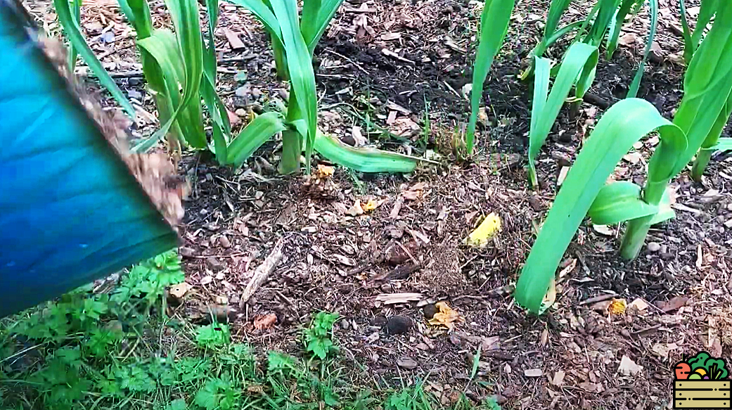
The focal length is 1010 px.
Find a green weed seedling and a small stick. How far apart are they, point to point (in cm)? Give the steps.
Green weed seedling: pixel (320, 335), depth ≈ 107.5 cm
Small stick: pixel (262, 273), depth ≈ 113.2 cm
Gap in the image plane ≈ 9.3 cm
Depth gap = 113.2 - 107.5 = 5.7 cm
Straight-line distance = √(gap in the image plane² + depth gap²) = √(9.3² + 5.7²) = 10.9 cm
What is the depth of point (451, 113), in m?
1.297
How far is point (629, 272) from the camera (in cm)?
113.2
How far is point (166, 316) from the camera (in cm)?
109.5
